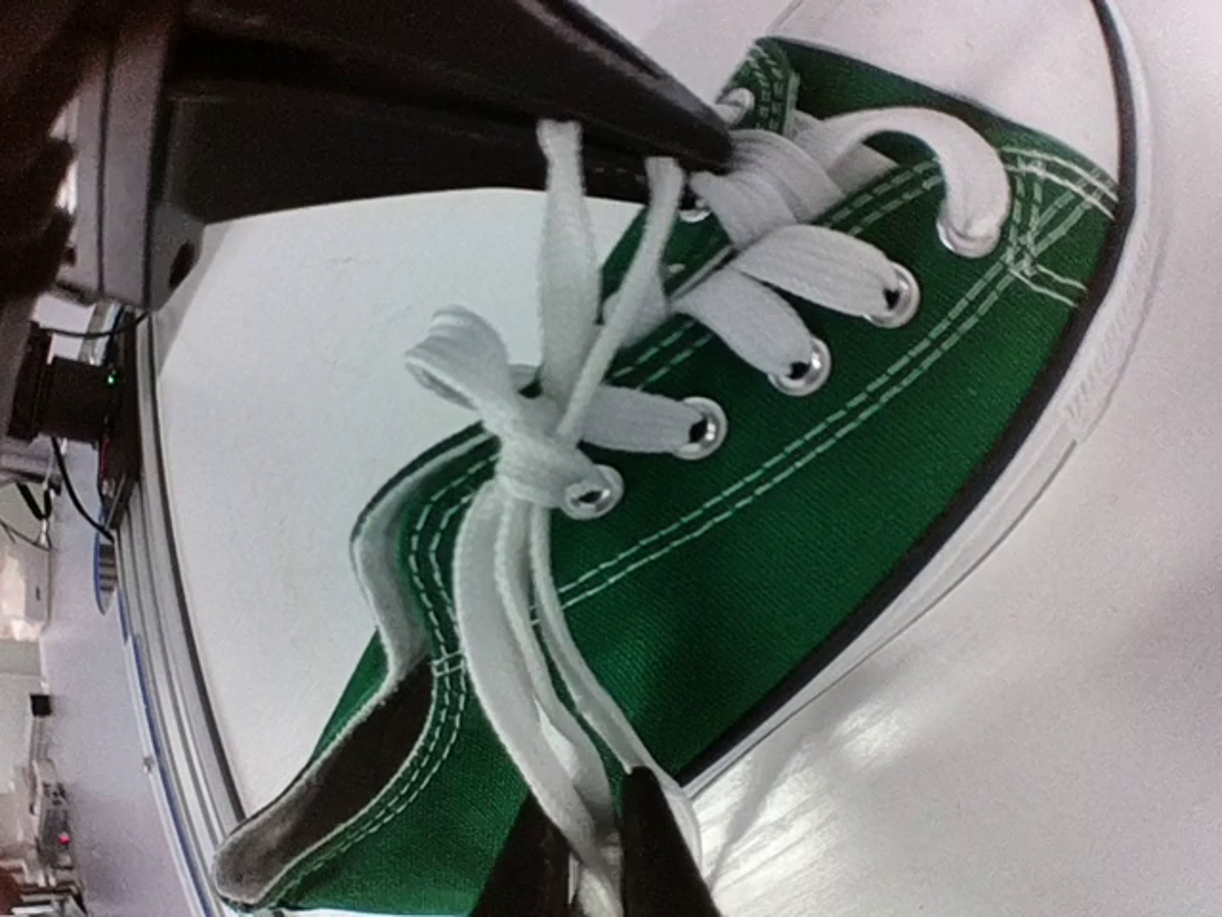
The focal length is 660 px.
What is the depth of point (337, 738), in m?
0.112
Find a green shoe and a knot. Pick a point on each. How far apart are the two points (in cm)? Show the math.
Green shoe: pixel (816, 428), depth ≈ 9.3 cm
Knot: pixel (461, 362), depth ≈ 8.0 cm
Offset in the image plane ≈ 5.0 cm
Depth offset = 9.3 − 8.0 = 1.3 cm
Straight-line distance = √(offset in the image plane² + depth offset²) = √(5.0² + 1.3²) = 5.2 cm
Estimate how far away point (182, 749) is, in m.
0.273
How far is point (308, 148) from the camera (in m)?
0.070
